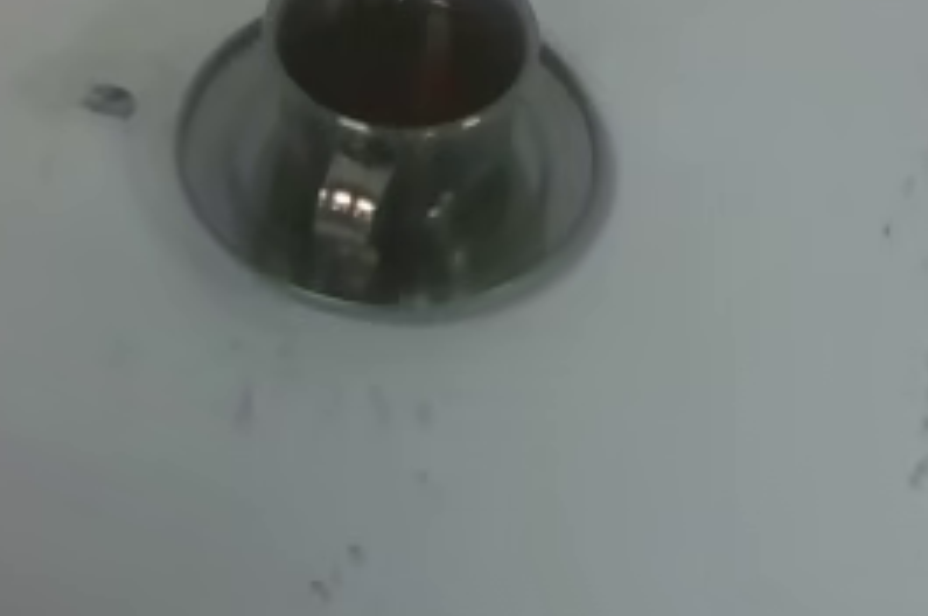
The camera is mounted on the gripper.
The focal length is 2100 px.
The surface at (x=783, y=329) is 0.000 m above the tabletop.
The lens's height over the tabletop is 0.355 m.
